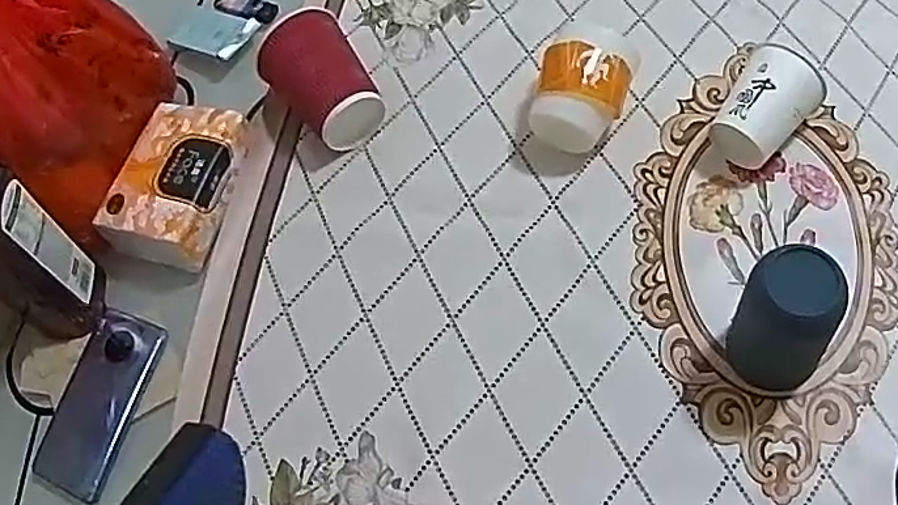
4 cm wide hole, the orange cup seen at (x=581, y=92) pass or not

No

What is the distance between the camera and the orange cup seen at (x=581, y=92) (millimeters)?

About 605 mm

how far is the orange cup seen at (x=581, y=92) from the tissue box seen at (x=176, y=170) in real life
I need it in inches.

About 13 in

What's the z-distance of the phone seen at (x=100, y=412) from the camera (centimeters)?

About 53 cm

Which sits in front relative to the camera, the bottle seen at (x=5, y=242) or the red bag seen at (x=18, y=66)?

The bottle

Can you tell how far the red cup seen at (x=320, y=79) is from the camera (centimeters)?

About 62 cm

